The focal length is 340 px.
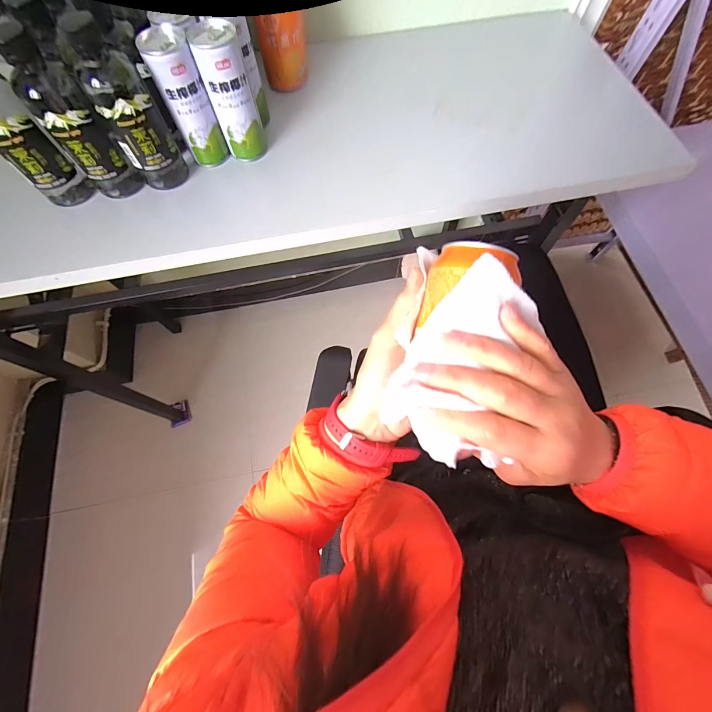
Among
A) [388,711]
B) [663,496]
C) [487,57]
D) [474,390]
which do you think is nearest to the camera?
[388,711]

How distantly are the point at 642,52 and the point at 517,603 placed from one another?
0.94 metres

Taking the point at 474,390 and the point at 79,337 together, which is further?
the point at 79,337

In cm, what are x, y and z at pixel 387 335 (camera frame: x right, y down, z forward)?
(2.3, -1.5, 25.2)

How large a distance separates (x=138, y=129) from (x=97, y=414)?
44.53 inches

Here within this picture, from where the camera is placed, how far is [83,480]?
1119 millimetres

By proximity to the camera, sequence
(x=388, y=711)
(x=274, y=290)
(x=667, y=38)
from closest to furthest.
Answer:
1. (x=388, y=711)
2. (x=667, y=38)
3. (x=274, y=290)

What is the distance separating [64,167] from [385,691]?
0.60 metres

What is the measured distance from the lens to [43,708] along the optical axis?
87.4cm

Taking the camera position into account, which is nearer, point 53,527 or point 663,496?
point 663,496

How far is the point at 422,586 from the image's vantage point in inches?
8.18

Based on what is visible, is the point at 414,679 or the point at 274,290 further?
the point at 274,290

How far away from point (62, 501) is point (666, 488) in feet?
4.79

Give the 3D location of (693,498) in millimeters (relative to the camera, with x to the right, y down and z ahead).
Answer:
(221, 93, 223)

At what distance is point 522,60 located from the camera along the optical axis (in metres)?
0.56

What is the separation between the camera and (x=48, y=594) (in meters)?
0.98

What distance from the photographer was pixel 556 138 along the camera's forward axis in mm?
524

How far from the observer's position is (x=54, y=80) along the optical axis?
1.167 ft

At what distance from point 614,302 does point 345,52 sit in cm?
122.9

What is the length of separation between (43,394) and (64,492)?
1.054 ft

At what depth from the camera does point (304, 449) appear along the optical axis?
28.9cm

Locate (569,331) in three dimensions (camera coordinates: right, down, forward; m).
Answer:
(0.341, -0.039, 0.545)

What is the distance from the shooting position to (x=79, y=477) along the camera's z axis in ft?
3.66
